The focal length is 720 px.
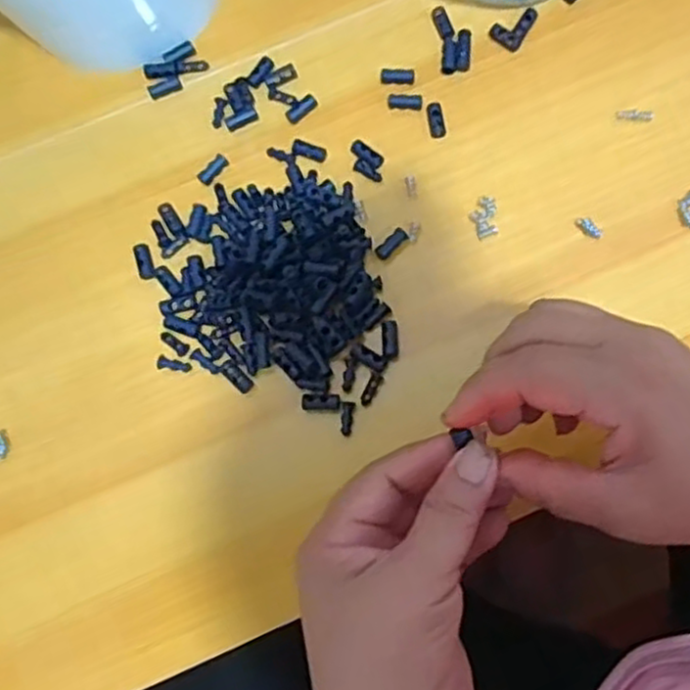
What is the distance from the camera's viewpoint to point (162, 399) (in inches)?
14.89

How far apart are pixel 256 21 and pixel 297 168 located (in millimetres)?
104

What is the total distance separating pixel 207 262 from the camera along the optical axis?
0.39 m

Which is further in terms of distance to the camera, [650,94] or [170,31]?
[170,31]

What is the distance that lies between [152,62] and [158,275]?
12.9 cm

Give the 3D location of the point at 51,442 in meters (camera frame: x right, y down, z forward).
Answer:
(-0.144, 0.051, 0.383)

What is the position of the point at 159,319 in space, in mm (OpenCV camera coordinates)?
(-93, -12, 389)

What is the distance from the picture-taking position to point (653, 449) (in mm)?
229

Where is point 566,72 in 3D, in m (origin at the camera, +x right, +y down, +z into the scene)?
(0.126, -0.151, 0.395)

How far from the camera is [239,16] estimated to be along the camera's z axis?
1.443ft

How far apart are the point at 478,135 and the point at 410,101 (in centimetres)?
4.3

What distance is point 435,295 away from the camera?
368 millimetres

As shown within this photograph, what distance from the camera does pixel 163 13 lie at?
0.43 m

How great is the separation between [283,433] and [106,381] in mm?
97

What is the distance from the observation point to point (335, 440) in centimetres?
35.6

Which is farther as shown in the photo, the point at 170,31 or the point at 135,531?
the point at 170,31

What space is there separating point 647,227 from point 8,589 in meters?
0.36

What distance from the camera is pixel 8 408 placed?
392mm

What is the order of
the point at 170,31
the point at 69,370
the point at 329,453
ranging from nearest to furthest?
the point at 329,453 < the point at 69,370 < the point at 170,31

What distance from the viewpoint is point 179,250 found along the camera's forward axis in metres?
0.40

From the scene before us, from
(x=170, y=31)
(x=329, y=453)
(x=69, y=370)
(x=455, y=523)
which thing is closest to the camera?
(x=455, y=523)

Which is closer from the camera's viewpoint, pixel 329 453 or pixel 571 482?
pixel 571 482

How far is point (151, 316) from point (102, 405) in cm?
5.1
